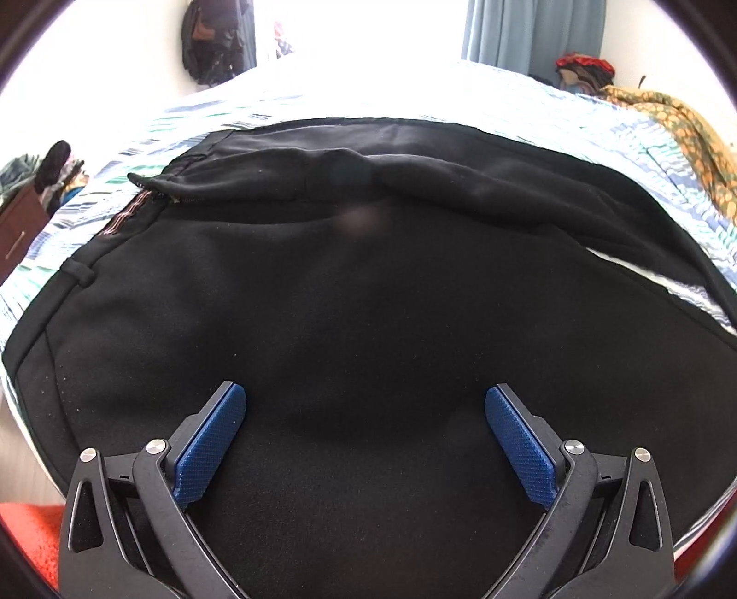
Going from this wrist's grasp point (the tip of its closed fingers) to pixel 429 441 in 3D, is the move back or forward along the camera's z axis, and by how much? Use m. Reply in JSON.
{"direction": "back", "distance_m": 0.028}

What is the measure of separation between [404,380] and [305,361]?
4.4 centimetres

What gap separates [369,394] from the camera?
0.115 meters

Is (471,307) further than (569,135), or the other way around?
(569,135)

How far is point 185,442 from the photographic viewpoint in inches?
2.72

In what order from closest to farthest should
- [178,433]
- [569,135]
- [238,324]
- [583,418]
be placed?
[178,433] < [583,418] < [238,324] < [569,135]

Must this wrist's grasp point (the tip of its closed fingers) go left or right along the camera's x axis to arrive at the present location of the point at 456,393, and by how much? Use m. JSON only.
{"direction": "right", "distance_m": 0.040}

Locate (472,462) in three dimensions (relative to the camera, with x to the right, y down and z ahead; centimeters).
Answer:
(4.3, 6.2, 9.4)

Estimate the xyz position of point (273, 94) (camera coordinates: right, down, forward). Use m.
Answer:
(-0.178, -0.411, 0.427)

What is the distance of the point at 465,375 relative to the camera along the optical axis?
117 mm

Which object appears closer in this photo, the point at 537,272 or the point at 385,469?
the point at 385,469

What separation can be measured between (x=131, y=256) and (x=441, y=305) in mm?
222

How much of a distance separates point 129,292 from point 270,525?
6.49 inches

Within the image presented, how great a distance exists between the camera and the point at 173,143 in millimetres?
299

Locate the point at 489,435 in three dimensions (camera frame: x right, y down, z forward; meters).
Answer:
(0.052, 0.054, 0.100)

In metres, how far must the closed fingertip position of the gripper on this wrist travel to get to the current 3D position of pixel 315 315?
0.037

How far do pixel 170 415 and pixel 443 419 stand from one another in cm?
12.9

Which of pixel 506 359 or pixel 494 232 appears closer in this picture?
pixel 506 359

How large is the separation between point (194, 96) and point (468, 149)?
0.626 meters

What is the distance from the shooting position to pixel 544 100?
788mm

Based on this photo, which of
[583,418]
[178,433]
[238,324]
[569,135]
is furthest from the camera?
[569,135]

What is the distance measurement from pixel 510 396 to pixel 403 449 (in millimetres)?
47

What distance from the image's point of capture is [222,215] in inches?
7.21

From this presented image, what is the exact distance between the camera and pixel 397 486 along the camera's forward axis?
9.1 cm

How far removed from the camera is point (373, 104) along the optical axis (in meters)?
0.372

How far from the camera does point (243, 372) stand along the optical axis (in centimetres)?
12.2

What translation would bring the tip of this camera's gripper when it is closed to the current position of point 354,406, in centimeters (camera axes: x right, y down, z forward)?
(-0.4, 0.7, -1.8)
